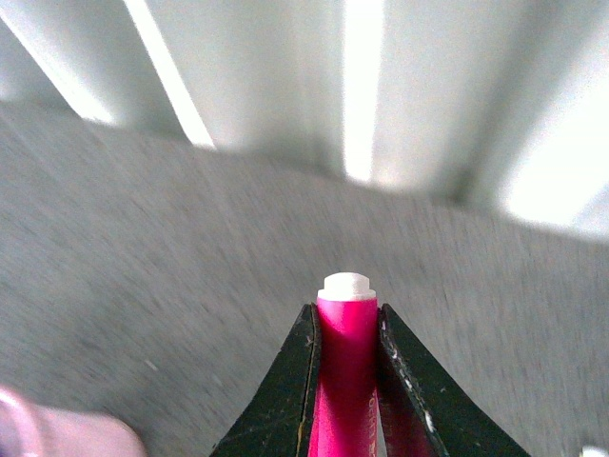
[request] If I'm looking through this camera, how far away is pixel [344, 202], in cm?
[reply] About 32.4 centimetres
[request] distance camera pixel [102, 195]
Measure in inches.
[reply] About 14.1 inches
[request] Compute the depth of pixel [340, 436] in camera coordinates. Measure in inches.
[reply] About 3.5 inches
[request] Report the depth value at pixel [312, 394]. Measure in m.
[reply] About 0.071 metres
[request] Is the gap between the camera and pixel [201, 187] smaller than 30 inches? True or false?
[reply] True
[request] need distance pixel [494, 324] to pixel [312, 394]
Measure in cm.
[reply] About 22.7 centimetres
